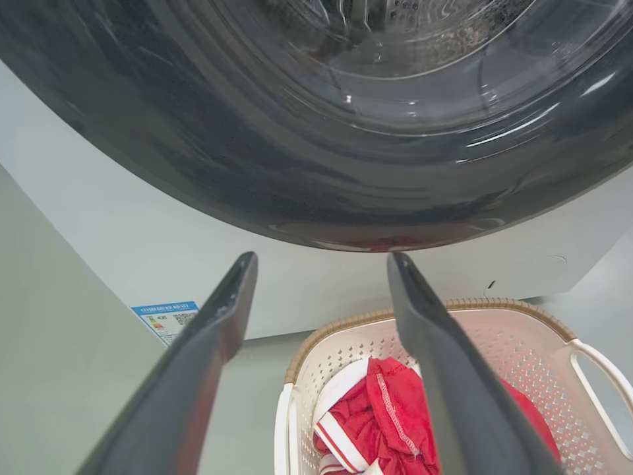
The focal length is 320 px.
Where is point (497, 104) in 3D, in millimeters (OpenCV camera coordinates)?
(133, -98, 236)

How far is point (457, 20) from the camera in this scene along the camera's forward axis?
0.218 metres

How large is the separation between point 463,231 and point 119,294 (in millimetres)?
346

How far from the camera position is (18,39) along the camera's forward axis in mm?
151

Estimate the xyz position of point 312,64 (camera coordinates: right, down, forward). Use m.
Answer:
(-0.002, -0.109, 0.207)

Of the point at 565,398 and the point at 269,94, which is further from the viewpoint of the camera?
the point at 565,398

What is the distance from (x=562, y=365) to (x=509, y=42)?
30.1cm

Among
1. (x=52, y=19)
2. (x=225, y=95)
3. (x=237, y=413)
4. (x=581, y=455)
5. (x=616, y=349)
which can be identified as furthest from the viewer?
(x=616, y=349)

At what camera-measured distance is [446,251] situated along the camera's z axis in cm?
35.6

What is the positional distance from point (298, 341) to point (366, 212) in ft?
0.941

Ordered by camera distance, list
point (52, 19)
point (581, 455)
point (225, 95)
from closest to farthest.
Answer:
point (52, 19) → point (225, 95) → point (581, 455)

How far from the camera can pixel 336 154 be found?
0.227 metres

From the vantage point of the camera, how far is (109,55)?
0.543 ft

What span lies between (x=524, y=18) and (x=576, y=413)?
1.145ft

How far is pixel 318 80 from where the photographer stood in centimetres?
21.1

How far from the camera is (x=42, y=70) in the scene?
0.161m

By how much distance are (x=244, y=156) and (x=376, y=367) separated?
24.2 cm

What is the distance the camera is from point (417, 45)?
0.220 m

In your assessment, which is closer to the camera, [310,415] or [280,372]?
[310,415]

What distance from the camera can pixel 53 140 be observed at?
209 mm

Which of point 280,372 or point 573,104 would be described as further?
point 280,372

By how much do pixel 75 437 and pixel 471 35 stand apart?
23.19 inches

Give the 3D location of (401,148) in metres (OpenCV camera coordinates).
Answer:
(0.062, -0.064, 0.234)
